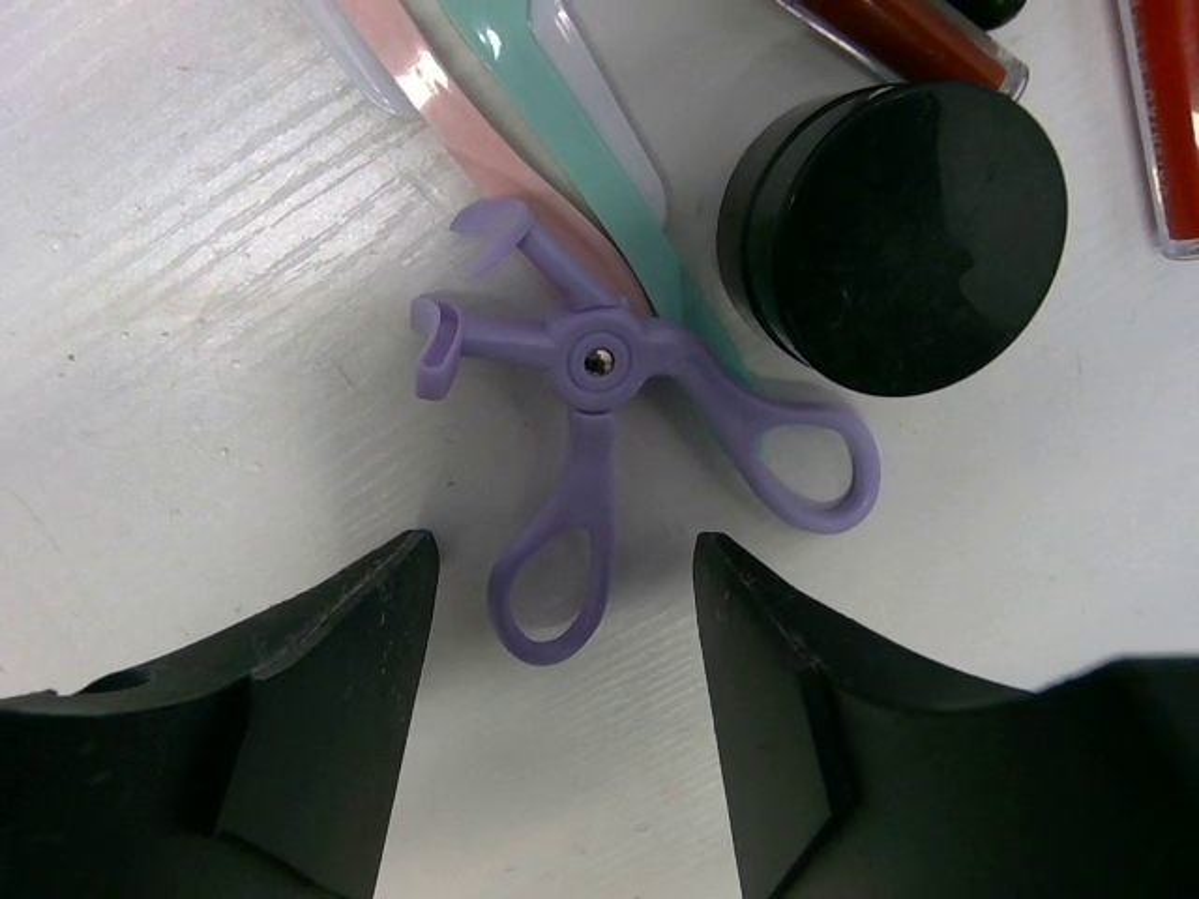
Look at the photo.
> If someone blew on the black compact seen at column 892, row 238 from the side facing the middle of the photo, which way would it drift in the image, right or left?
Right.
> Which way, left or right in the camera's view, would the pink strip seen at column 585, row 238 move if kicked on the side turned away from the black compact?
Right.
